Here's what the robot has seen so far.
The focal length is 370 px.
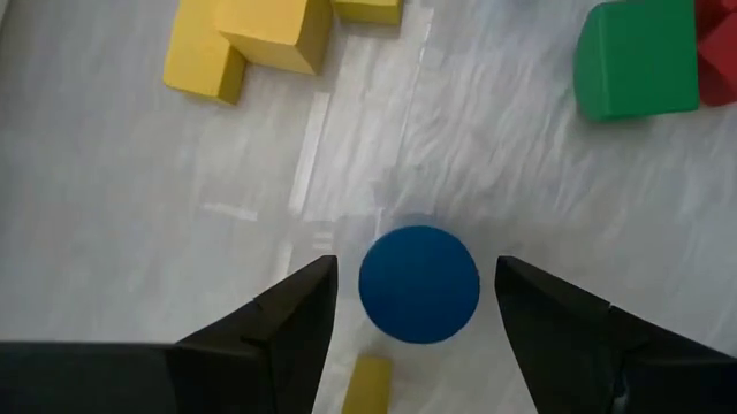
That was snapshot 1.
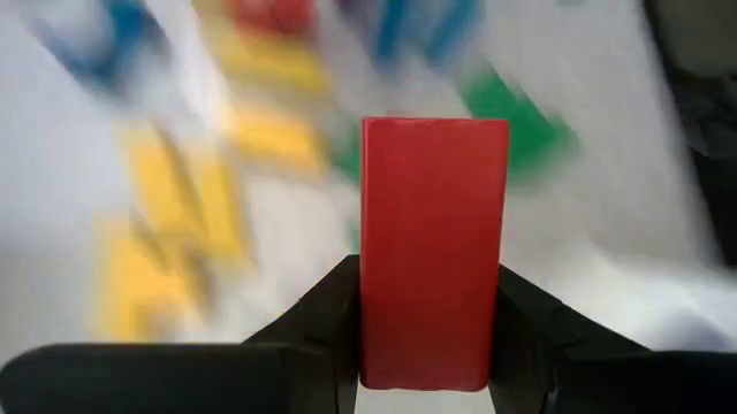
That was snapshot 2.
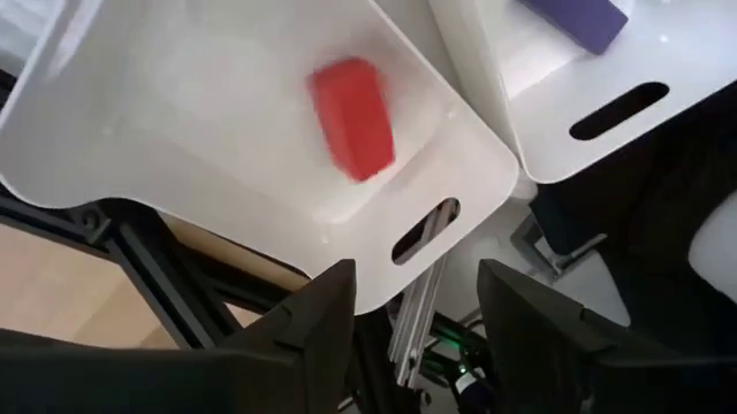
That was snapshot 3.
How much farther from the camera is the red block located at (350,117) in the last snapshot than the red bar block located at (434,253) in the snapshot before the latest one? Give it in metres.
0.125 m.

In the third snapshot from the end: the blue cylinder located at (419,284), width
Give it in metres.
0.029 m.

